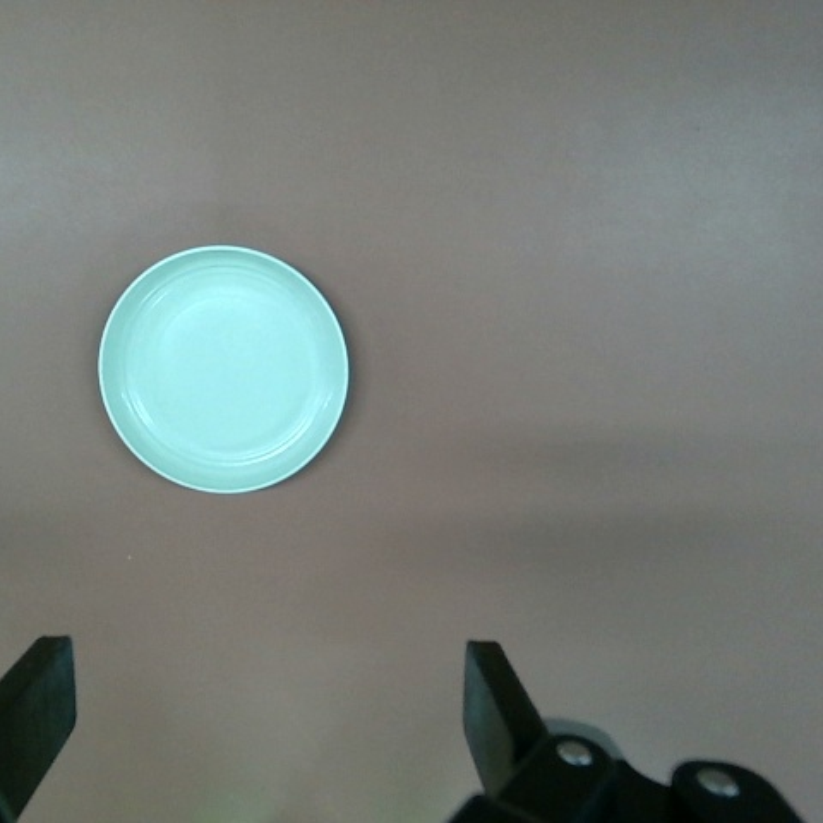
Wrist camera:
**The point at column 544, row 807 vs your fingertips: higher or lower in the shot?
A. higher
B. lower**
B.

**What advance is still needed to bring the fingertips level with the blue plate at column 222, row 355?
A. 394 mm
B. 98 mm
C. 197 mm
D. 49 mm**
A.

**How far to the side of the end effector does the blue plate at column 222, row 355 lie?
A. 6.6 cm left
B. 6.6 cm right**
A.

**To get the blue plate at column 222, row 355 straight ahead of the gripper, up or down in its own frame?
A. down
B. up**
B.

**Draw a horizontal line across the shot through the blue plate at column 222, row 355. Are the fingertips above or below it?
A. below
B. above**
A.

